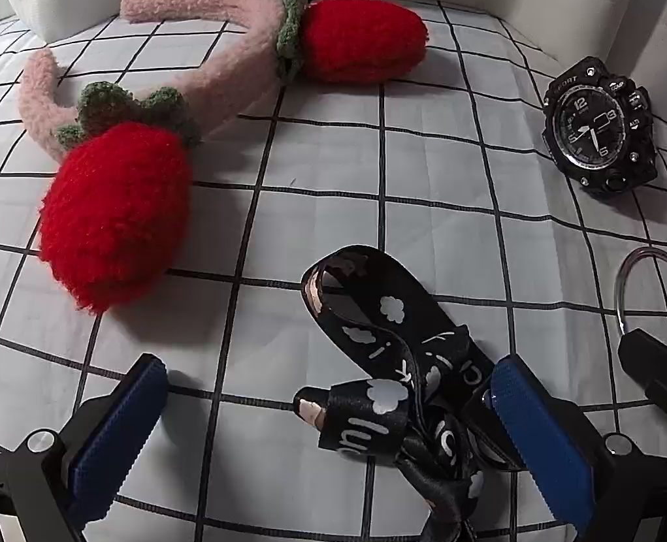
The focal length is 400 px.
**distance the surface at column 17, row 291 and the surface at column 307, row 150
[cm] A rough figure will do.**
13 centimetres

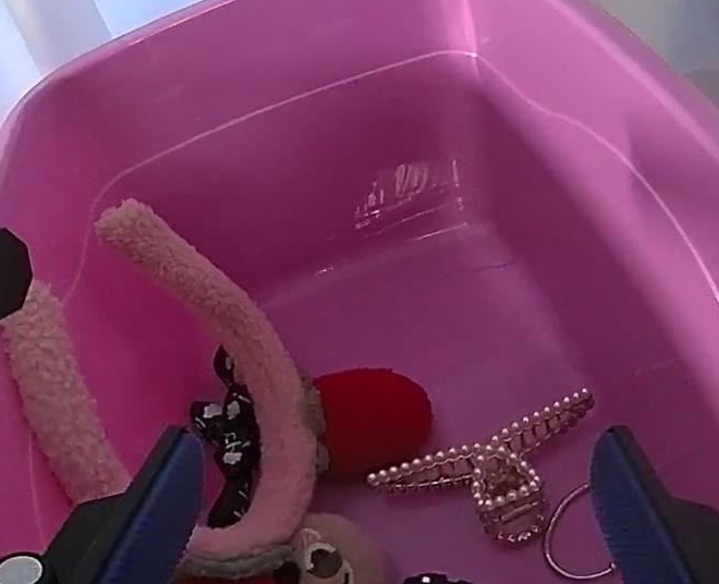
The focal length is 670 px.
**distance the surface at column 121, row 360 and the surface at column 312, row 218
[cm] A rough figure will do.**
15 centimetres

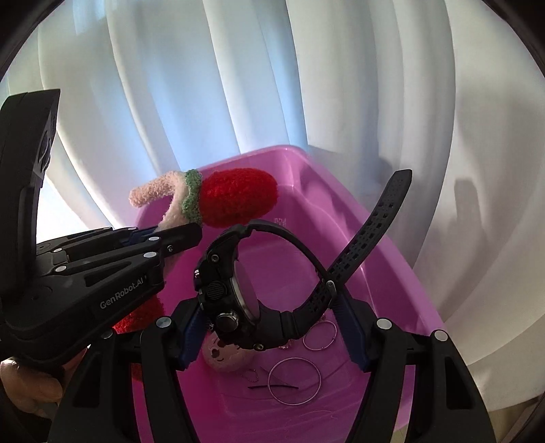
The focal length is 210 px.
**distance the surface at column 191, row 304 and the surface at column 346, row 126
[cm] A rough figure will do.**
34 centimetres

